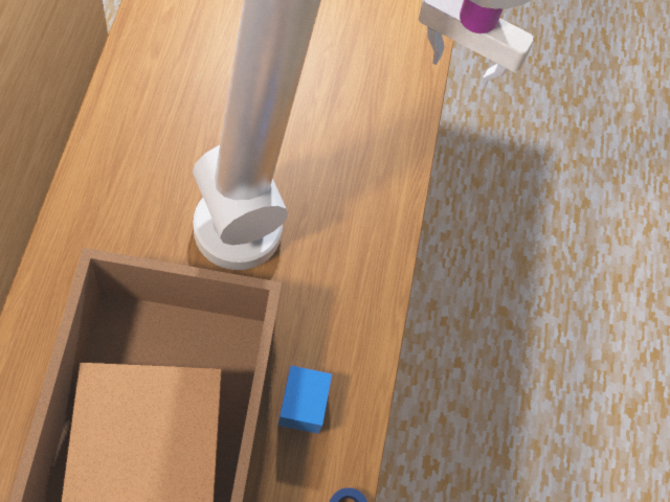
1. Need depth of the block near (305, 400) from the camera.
Its depth is about 120.2 centimetres.
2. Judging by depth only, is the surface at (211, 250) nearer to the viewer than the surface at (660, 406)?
Yes
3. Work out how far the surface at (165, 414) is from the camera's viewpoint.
It's roughly 113.2 centimetres from the lens.
